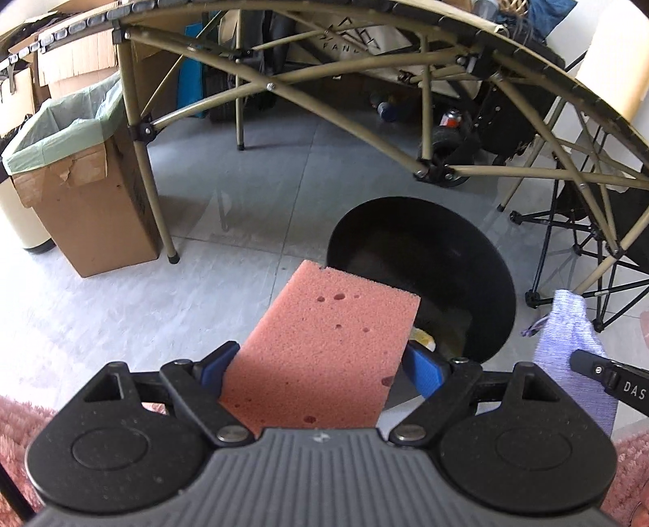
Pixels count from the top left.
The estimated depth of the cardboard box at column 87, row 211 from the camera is 40.2 centimeters.
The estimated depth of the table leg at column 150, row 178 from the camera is 40.4 centimeters.
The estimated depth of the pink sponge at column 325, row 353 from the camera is 12.4 centimeters.
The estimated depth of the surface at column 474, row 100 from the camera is 65.8 centimeters.
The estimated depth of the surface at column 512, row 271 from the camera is 68.5 centimeters.
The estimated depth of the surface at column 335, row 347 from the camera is 12.6 centimeters.
